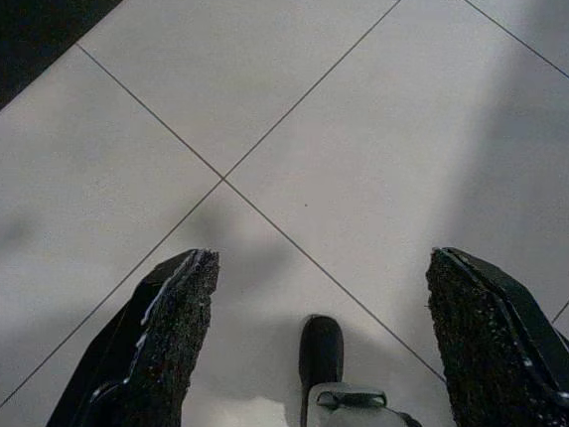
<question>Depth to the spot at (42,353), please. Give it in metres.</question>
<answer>0.659 metres</answer>
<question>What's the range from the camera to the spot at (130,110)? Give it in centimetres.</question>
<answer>73.9 centimetres</answer>
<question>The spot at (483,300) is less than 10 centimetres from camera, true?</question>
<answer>Yes</answer>
